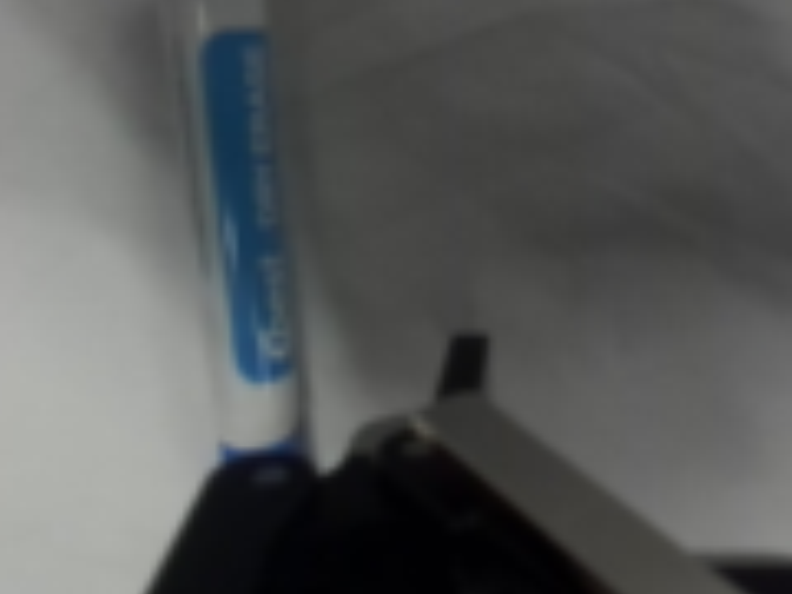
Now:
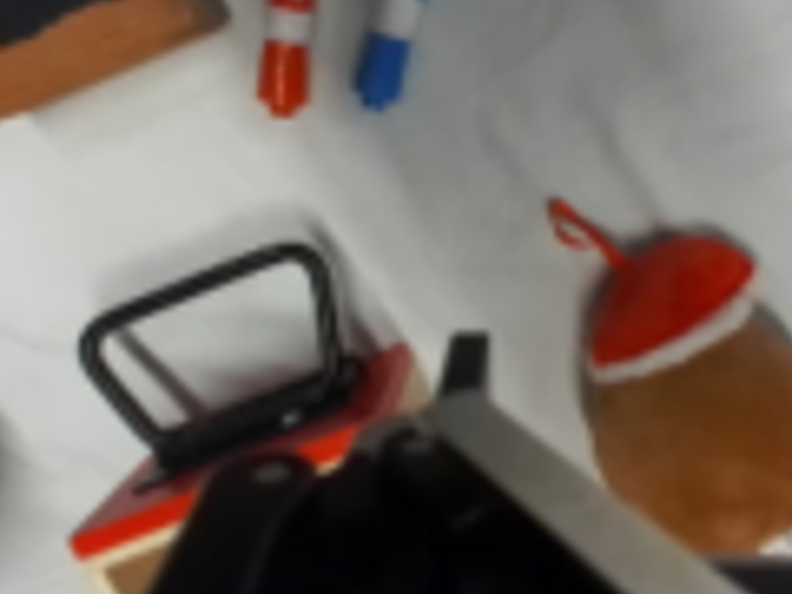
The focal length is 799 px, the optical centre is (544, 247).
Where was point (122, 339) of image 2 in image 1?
out of view
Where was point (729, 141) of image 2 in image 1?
hidden
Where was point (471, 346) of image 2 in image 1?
on the gripper
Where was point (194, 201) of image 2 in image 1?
out of view
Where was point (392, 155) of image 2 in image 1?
out of view
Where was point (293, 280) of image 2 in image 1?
out of view
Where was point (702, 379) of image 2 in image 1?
out of view
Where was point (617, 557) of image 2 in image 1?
on the gripper
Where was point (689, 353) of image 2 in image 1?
out of view
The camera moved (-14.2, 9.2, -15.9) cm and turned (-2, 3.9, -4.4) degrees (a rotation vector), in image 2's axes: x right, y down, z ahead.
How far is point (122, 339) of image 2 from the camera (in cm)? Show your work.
In image 1: out of view, so can't triangulate
Estimated depth ~ 33.9 cm
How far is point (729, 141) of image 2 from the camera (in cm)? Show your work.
In image 1: hidden, so can't triangulate
Estimated depth ~ 33.1 cm
